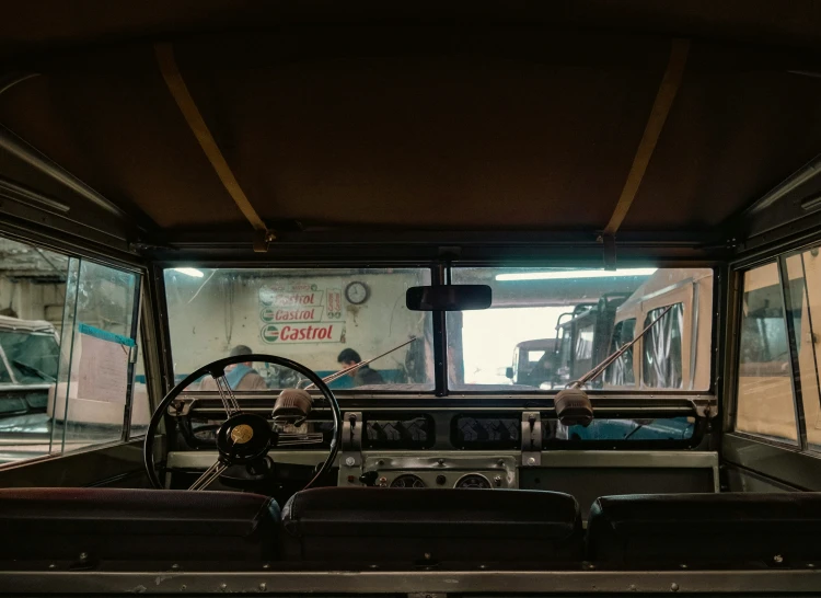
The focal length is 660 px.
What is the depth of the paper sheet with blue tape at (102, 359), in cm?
320.3
